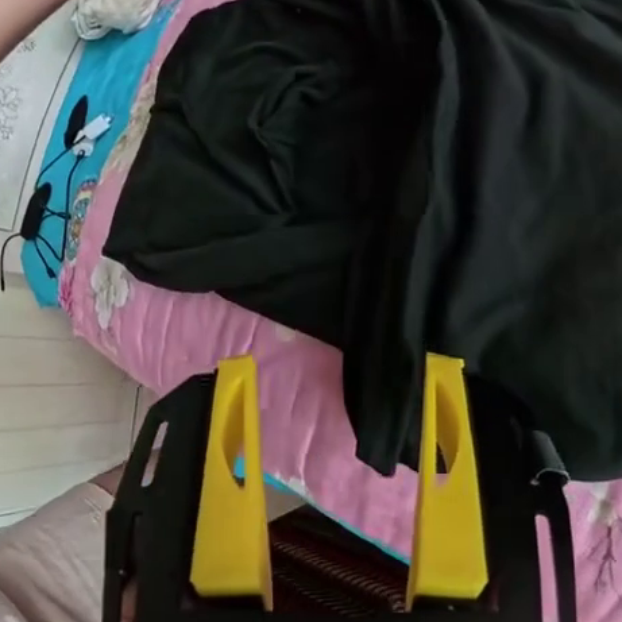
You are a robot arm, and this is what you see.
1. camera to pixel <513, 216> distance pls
8.4 in
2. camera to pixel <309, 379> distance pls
13.2 in
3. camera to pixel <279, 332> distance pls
14.1 in
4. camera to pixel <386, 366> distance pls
9.3 in
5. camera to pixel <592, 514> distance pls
7.2 in
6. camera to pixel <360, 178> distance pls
11.7 in
